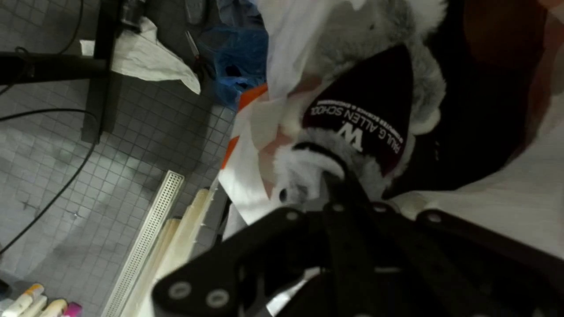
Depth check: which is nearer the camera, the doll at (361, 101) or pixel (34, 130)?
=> Weighing the doll at (361, 101) against pixel (34, 130) for camera distance, the nearer is the doll at (361, 101).
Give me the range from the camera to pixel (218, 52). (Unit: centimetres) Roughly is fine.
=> From the lens, pixel (218, 52) is about 102 centimetres away.
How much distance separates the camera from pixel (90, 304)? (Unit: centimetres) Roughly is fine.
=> In this image, the depth of pixel (90, 304) is roughly 149 centimetres.
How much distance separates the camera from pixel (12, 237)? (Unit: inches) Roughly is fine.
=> From the lens, pixel (12, 237) is about 55 inches away.
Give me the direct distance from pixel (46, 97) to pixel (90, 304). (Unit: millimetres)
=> The direct distance between pixel (46, 97) and pixel (90, 304) works out to 937 millimetres.
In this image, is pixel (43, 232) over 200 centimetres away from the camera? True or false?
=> false
